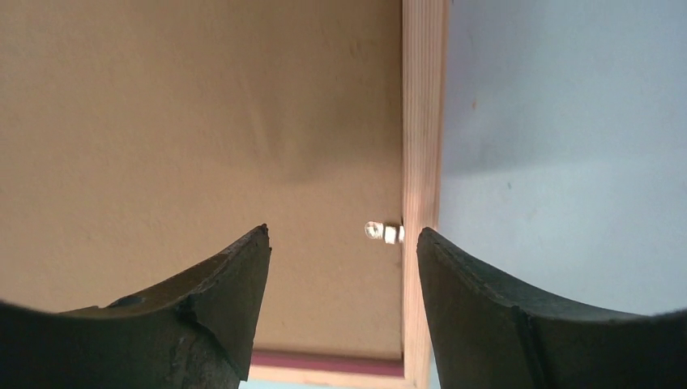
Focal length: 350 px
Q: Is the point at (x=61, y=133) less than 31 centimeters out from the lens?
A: yep
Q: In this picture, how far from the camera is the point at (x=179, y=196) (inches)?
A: ~7.5 inches
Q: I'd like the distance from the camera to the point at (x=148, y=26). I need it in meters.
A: ~0.149 meters
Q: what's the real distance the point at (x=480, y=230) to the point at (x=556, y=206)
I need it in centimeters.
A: ~3.7 centimeters
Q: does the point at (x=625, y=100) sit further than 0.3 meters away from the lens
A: nope
